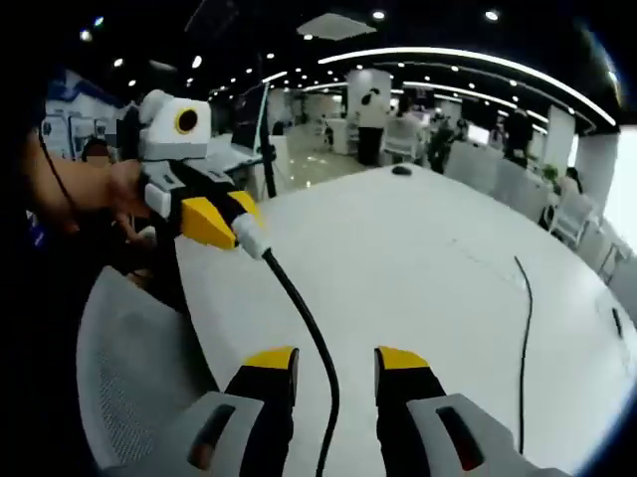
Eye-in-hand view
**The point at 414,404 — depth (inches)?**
~1.9 in

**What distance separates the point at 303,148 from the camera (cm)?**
~445.6 cm

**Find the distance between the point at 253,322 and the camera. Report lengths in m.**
~0.307 m

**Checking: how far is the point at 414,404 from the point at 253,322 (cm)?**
~30.5 cm

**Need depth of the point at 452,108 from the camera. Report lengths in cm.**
~328.7 cm

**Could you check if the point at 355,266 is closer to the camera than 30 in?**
Yes

